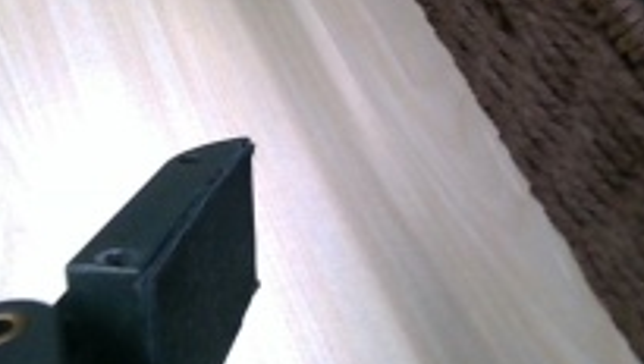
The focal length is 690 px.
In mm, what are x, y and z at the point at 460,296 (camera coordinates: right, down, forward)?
(49, 40, 238)

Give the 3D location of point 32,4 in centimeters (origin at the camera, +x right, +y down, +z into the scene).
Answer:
(-12.4, -7.8, 30.8)

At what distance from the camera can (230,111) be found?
27.7cm

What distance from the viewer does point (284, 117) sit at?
0.273 meters

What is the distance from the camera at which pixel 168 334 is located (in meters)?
0.075

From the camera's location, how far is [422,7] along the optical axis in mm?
282

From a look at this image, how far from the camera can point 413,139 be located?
263 mm

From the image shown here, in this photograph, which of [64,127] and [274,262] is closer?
[274,262]

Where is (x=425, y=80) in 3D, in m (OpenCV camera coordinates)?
(0.043, -0.042, 0.272)

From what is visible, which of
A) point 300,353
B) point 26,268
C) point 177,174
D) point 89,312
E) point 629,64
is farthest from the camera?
point 26,268

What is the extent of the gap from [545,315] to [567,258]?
2.2 cm

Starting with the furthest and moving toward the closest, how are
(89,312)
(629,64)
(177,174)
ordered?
(629,64) → (177,174) → (89,312)

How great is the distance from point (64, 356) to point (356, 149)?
20.2 cm

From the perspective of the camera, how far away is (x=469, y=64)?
25.3 cm

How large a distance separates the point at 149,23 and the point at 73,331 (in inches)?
9.63

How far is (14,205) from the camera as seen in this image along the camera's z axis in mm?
271

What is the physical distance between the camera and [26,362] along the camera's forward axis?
65mm

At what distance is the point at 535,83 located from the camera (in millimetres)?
202

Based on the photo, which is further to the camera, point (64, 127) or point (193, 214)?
point (64, 127)

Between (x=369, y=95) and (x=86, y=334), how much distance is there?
210mm

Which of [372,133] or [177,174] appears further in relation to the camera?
[372,133]

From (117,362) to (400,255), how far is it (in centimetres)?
17.9
